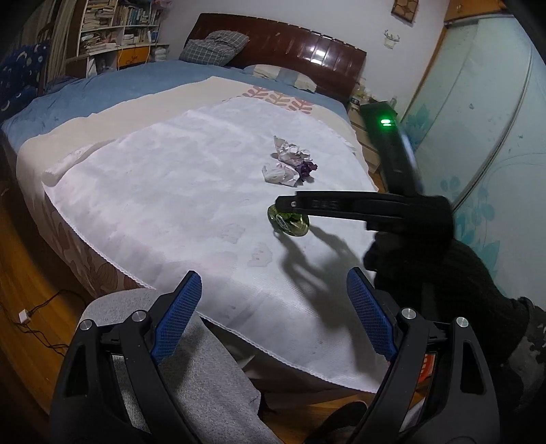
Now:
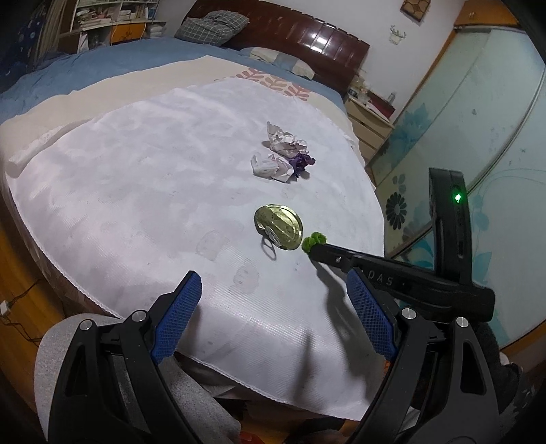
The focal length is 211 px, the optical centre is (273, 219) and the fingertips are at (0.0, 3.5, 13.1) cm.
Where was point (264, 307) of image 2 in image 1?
[276, 277]
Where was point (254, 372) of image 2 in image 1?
[269, 335]
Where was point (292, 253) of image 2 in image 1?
[300, 239]
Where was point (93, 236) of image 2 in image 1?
[132, 230]
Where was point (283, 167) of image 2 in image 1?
[290, 173]
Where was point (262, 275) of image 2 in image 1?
[274, 253]
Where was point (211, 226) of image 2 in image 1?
[230, 220]
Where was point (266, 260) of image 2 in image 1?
[277, 243]
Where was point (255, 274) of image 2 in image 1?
[269, 252]
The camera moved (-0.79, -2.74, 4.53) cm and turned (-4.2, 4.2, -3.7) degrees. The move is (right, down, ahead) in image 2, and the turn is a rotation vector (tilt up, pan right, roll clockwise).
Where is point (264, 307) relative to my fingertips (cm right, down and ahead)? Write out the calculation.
Match in image 1: (276, 277)
Lens distortion: small
Without the rotation = (276, 277) rotated by (4.2, -4.2, 3.7) degrees = (257, 260)
Parallax in y = 260 - 307 = -47 px
Pixels from centre = 260 - 219 = 41 px
Depth = (focal length · move down - pixels from centre · move ahead) / parallax = (211 · (-2.74) - 41 · 4.53) / (-47) = (-578.14 - 185.73) / (-47) = -763.87 / (-47) = 16.3 cm
Right of the camera ≈ -0.7 cm
Down from the camera ≈ 7.2 cm
From the fingertips = (right, down, depth) - fingertips = (-0.7, 7.2, 16.3) - (0.0, 3.5, 13.1) = (-0.7, 3.7, 3.2) cm
Between the fingers? no
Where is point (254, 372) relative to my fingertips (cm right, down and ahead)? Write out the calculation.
Match in image 1: (269, 335)
Lens distortion: too large to triangulate
Estimated depth ≈ 13.4 cm
Right of the camera ≈ -1.5 cm
Down from the camera ≈ 12.0 cm
From the fingertips = (right, down, depth) - fingertips = (-1.5, 12.0, 13.4) - (0.0, 3.5, 13.1) = (-1.5, 8.5, 0.3) cm
Between the fingers? no
